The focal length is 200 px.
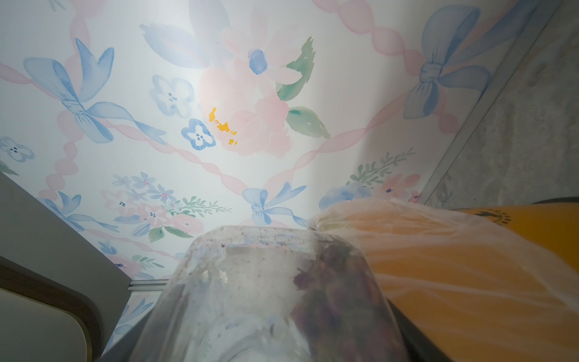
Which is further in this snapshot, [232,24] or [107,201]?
[107,201]

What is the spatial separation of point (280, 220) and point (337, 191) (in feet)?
0.528

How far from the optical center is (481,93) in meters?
0.292

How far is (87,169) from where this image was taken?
43.3 centimetres

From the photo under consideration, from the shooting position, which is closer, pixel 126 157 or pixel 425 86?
pixel 425 86

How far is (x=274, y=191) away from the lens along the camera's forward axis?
0.438 metres

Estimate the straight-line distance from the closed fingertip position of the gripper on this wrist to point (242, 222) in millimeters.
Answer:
443

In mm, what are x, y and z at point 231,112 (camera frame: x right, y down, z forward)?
(-71, -101, 318)

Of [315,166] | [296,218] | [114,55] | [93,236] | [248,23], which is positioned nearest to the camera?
[248,23]

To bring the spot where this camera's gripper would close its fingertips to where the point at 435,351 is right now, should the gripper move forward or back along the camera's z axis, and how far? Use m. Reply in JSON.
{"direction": "back", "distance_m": 0.036}

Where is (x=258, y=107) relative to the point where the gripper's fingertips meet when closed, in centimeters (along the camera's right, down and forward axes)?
(-2.9, -15.6, 21.6)

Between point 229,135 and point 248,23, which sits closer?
point 248,23

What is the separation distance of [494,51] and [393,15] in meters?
0.144

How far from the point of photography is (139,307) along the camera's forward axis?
2.638 feet

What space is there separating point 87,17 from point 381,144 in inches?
17.51

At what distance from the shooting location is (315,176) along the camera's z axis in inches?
15.77

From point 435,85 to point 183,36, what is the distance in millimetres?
343

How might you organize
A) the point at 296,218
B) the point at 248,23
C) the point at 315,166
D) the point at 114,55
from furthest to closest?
the point at 296,218 → the point at 315,166 → the point at 114,55 → the point at 248,23

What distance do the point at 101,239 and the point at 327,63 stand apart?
79.6 centimetres

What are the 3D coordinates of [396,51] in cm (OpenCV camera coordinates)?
(15.2, -15.4, 25.8)

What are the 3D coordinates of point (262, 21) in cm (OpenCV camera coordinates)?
(-1.7, -17.6, 24.0)

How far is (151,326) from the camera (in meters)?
0.069

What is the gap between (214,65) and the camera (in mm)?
274

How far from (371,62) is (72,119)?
0.488m

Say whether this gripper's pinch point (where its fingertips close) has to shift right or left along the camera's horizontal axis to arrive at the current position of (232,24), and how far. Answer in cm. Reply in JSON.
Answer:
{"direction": "left", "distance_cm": 5.4}

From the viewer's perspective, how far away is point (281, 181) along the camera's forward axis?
0.415 m

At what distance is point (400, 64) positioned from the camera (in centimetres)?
26.7
